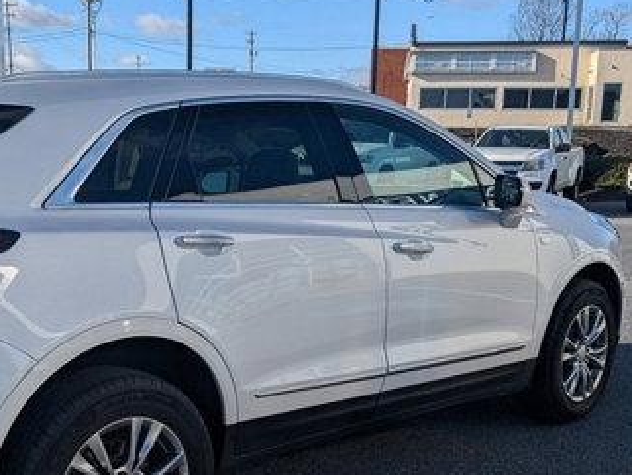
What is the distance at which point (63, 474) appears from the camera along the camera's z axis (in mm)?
2790

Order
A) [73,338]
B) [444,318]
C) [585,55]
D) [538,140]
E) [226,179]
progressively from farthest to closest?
[585,55], [538,140], [444,318], [226,179], [73,338]

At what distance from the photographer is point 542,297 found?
15.8 feet

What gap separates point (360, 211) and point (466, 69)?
53.5m

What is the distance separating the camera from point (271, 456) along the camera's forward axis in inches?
140

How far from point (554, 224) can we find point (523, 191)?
439mm

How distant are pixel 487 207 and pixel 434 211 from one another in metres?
0.49

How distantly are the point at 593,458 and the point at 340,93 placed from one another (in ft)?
7.23

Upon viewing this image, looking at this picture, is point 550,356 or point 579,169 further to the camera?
point 579,169

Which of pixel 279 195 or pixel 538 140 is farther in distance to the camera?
pixel 538 140

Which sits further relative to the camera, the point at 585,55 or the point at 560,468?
the point at 585,55

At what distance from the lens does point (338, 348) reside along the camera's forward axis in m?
3.69

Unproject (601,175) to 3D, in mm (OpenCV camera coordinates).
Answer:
(7370, -1555, 25196)

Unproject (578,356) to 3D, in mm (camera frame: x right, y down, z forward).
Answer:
(1408, 651, 5132)

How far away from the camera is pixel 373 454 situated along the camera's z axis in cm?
457

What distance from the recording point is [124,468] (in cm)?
298

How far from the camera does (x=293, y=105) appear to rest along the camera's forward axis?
384 centimetres

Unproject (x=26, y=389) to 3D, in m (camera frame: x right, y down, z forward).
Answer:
(-0.88, 0.46, 2.70)

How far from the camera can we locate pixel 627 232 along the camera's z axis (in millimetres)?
16455

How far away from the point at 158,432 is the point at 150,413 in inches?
3.7

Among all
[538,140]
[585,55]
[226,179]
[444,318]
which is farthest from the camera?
[585,55]

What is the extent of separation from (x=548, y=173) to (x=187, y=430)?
52.9 feet

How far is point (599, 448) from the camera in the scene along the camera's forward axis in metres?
4.78
